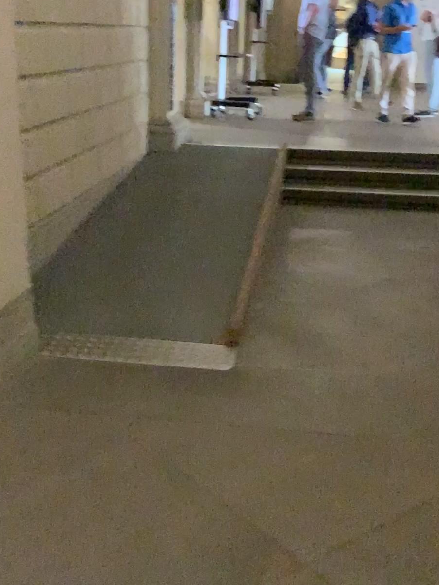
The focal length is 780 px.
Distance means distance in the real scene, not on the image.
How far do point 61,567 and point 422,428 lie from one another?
5.08 ft

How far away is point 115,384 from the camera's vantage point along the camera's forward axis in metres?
3.40

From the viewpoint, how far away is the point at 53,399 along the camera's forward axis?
324cm

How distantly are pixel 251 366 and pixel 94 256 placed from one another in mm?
1586

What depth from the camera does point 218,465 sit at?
9.19 feet

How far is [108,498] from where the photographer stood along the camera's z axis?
8.48 feet

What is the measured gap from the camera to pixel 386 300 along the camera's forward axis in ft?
14.8

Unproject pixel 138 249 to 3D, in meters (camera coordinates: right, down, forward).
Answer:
(-0.52, -0.27, 4.92)

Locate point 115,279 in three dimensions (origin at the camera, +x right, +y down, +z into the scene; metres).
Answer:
(-0.60, -0.08, 4.51)

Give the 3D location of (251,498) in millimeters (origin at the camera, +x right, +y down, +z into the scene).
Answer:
(106, 689, 2609)

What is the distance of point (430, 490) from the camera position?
2678 mm

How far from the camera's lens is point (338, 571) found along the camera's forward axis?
7.43ft

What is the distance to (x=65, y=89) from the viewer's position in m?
4.62

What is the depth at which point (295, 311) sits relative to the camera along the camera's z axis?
4.30 meters
